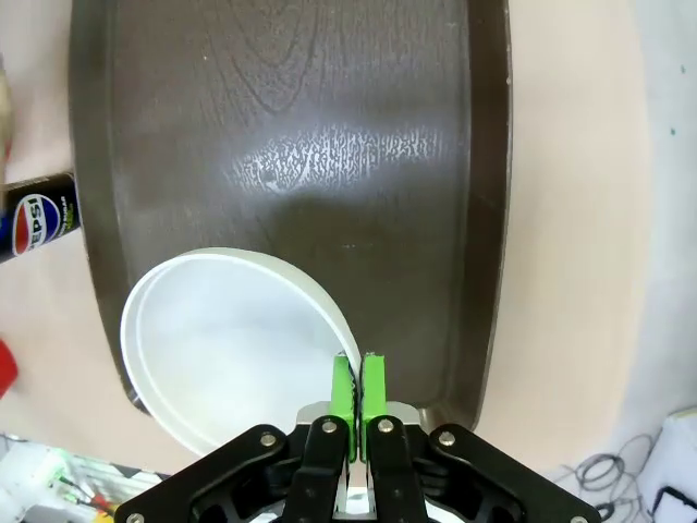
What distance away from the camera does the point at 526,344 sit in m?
0.28

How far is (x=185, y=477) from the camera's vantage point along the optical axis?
81 millimetres

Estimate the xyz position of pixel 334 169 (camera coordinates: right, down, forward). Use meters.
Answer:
(-0.009, -0.062, 0.239)

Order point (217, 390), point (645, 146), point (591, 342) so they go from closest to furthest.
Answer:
point (217, 390), point (645, 146), point (591, 342)

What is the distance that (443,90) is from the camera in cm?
21.6

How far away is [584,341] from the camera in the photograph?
27.2cm

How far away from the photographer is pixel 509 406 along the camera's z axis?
0.972ft

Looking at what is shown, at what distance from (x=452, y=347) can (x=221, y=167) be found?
0.664 feet

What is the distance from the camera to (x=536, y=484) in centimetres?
7.6

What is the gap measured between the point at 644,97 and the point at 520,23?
0.11m

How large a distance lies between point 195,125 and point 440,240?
178mm

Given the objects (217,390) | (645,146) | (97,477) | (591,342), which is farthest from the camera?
(97,477)

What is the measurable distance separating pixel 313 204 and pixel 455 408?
0.609 ft

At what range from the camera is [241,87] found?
225 mm

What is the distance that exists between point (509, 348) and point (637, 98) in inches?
8.24

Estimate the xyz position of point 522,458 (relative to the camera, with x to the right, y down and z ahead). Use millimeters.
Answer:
(161, 176, 314)

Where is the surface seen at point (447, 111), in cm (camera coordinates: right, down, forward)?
(5.9, -9.5, 22.1)

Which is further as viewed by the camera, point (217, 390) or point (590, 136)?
point (590, 136)

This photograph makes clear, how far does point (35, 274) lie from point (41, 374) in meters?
0.14

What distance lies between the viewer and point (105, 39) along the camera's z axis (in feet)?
0.70

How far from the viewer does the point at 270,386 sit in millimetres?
176

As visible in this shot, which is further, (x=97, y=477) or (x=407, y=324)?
(x=97, y=477)
